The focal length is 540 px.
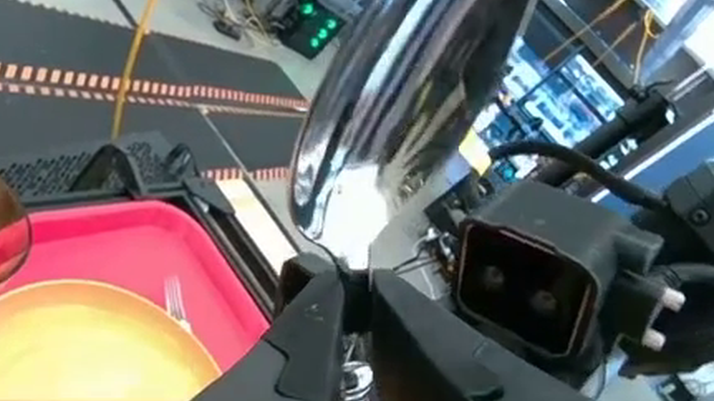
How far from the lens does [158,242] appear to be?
1.919 feet

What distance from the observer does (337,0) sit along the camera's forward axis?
4.724 metres

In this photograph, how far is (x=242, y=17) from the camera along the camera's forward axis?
419.9 cm

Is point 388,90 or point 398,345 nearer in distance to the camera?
point 398,345

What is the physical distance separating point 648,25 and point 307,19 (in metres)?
2.635

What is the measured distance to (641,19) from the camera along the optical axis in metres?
4.142

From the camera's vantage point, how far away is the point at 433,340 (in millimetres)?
76

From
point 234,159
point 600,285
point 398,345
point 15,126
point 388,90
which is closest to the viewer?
point 398,345

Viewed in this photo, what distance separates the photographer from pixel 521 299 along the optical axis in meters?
0.195

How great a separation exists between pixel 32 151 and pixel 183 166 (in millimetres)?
750

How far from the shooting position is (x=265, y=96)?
11.154 feet

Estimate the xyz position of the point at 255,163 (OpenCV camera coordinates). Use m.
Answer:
(-0.514, -0.188, 2.678)

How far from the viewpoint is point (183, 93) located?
2.605 meters

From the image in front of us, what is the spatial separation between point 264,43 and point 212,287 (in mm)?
3842

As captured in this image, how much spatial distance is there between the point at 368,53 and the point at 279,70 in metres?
4.005

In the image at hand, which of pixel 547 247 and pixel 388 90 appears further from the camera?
pixel 547 247

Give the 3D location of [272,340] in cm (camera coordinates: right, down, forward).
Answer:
(-1.2, 2.0, 7.4)
